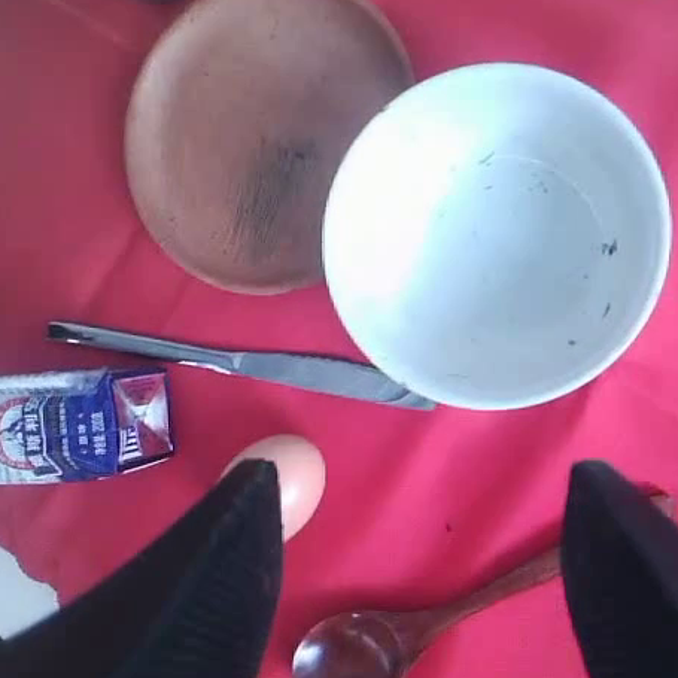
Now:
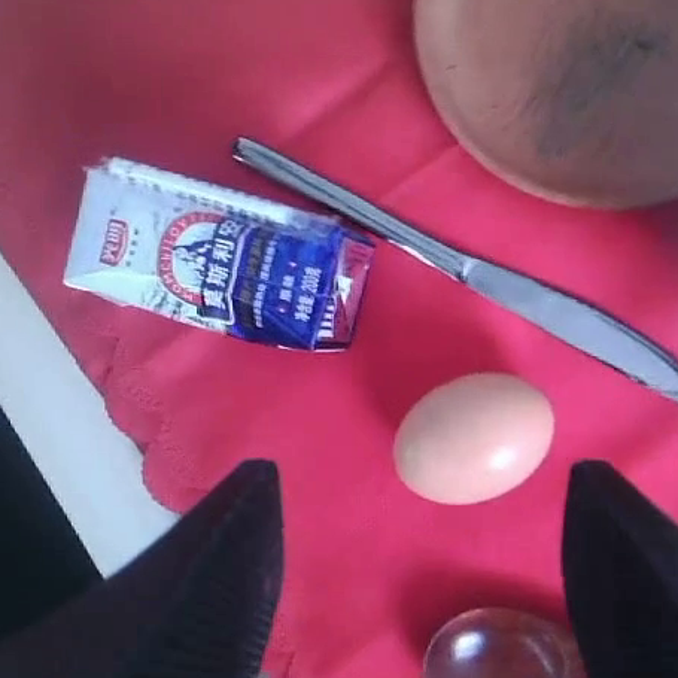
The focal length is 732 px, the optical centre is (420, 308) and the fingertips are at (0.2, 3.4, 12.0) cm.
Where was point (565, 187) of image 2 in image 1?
[278, 279]
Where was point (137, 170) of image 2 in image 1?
out of view
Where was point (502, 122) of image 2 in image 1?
[222, 248]
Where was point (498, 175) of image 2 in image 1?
[227, 289]
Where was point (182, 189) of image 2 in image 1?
out of view
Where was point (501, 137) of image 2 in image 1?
[223, 259]
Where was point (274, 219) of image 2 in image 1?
[59, 386]
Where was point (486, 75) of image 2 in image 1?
[198, 216]
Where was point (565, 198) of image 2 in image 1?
[278, 289]
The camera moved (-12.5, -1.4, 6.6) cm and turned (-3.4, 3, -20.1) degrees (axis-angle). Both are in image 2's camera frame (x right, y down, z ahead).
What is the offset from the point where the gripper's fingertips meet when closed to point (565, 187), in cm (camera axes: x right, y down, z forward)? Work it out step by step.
Match in image 1: (278, 279)
Lens distortion: small
With the camera's turn undone = (278, 279) rotated by (3.4, -3, 20.1) degrees = (264, 181)
Parallax in x = 264 - 565 = -301 px
Pixels from centre = 264 - 420 = -156 px
Depth = (focal length * move right - pixels from centre * move ahead) / parallax = (732 * (-12.5) - (-156) * 6.6) / (-301) = (-9150 - (-1029.6)) / (-301) = -8120.4 / (-301) = 27.0 cm
Right of the camera = (x - centre x) * depth / focal length = (565 - 420) * 27.0 / 732 = 5.3 cm
Down from the camera = (y - centre y) * depth / focal length = (187 - 308) * 27.0 / 732 = -4.5 cm
From the fingertips = (right, down, depth) - fingertips = (5.3, -4.5, 27.0) - (0.2, 3.4, 12.0) = (5.1, -7.9, 15.0) cm
Would the fingertips close on that exact spot? no
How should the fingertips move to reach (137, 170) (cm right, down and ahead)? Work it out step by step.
Match in image 1: out of view, so can't triangulate
Estimated depth ≈ 26.6 cm
Right of the camera = (x - centre x) * depth / focal length = (137 - 420) * 26.6 / 732 = -10.3 cm
Down from the camera = (y - centre y) * depth / focal length = (170 - 308) * 26.6 / 732 = -5.0 cm
From the fingertips = (right, down, depth) - fingertips = (-10.3, -5.0, 26.6) - (0.2, 3.4, 12.0) = (-10.5, -8.4, 14.6) cm
Would the fingertips close on that exact spot? no
